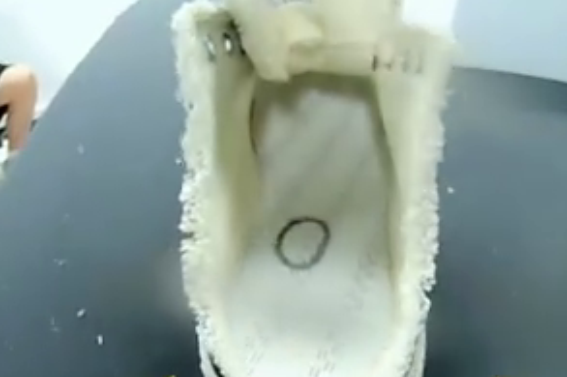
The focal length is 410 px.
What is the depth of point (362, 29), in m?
0.17
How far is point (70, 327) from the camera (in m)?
0.14
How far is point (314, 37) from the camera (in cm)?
18.3
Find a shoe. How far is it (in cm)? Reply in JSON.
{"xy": [322, 236], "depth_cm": 17.8}
